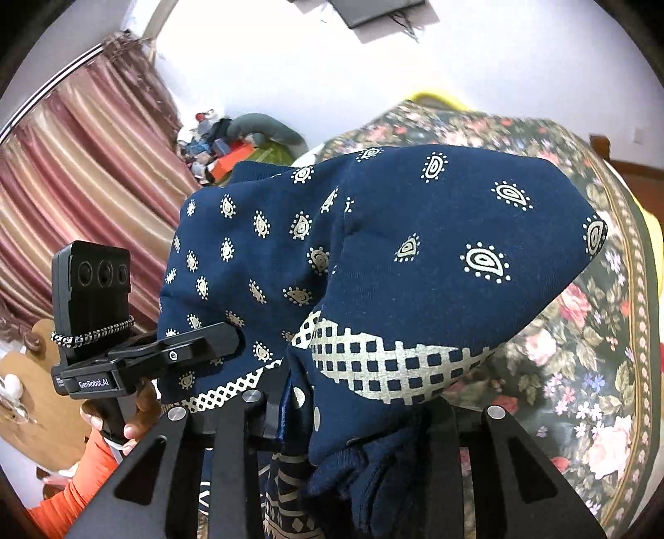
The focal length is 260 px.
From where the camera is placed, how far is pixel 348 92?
114.3 cm

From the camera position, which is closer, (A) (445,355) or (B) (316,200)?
(A) (445,355)

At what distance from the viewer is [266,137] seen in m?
1.431

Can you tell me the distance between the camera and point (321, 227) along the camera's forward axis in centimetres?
10.3

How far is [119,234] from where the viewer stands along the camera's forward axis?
1220mm

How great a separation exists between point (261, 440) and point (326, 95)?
5.218 ft

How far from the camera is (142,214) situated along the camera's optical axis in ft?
4.434

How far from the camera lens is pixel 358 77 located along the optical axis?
1039 millimetres

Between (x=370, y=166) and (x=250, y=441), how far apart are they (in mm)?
102

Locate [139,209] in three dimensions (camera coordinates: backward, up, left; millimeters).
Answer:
(-1338, 485, 1344)

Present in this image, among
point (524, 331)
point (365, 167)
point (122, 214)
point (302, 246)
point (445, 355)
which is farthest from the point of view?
point (122, 214)

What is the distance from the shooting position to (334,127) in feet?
4.544

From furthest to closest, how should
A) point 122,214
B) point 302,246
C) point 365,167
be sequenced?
1. point 122,214
2. point 302,246
3. point 365,167

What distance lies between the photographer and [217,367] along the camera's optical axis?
13.2 centimetres

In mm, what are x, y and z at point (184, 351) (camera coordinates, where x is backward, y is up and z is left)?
(-114, -38, 78)

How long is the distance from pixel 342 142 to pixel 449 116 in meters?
0.317

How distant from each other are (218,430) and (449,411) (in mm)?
72

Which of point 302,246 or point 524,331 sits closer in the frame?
point 302,246

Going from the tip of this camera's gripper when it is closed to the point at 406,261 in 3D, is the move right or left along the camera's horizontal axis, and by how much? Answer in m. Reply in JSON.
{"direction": "right", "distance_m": 0.019}

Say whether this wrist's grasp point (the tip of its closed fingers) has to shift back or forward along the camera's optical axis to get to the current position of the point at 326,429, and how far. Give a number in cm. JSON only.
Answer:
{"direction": "back", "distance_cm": 5.5}

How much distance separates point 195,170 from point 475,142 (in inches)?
72.39

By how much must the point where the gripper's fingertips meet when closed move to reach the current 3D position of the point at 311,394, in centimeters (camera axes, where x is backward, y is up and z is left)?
(4.2, -0.5, 1.0)

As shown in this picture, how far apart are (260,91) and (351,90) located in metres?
0.606

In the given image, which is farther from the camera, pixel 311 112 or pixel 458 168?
pixel 311 112

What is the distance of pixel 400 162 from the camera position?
0.272ft

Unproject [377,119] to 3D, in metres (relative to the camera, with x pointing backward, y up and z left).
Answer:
(-0.600, 0.442, -0.120)

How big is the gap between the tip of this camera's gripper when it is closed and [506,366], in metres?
0.189
